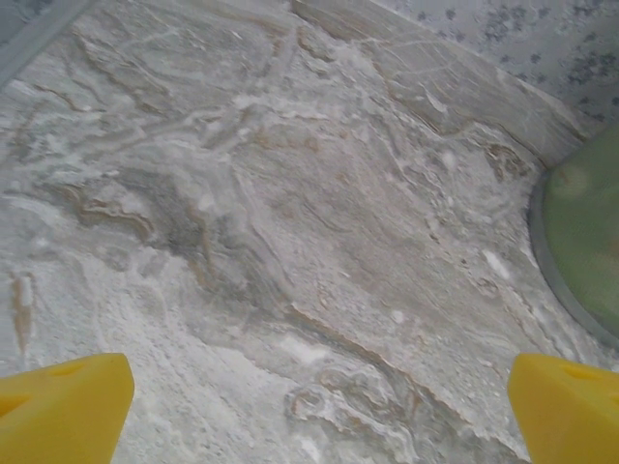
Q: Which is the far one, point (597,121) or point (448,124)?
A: point (597,121)
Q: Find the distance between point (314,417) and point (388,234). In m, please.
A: 0.157 m
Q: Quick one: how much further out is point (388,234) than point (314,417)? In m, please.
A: 0.068 m
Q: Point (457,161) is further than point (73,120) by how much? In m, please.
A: 0.082 m
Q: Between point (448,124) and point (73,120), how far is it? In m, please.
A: 0.346 m
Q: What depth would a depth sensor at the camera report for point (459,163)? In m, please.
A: 0.378 m
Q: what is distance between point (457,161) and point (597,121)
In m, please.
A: 0.228 m
